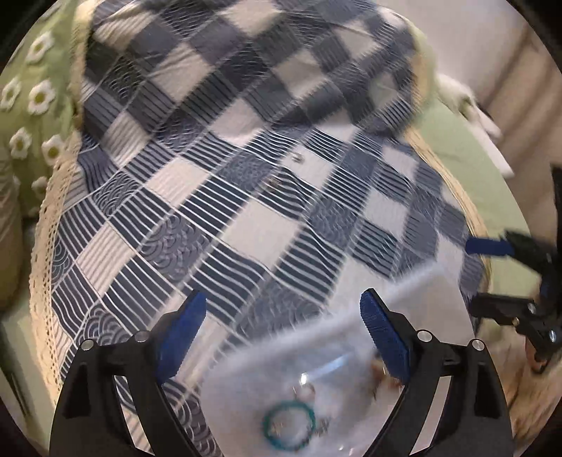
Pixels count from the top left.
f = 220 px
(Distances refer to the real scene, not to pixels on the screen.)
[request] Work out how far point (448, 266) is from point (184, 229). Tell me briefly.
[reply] They're about 0.398 m apart.
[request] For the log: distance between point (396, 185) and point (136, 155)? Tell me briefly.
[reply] Just about 0.456 m.
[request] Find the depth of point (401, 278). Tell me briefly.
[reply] Looks like 0.260 m.
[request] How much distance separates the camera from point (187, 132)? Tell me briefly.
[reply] I'd estimate 0.313 m.
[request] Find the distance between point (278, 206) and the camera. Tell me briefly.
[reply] That's 0.282 m.
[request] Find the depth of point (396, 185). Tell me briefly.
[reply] Depth: 0.346 m.
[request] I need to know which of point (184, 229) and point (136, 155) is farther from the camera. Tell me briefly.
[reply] It's point (136, 155).
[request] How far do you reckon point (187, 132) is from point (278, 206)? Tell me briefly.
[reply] Somewhere around 0.208 m.
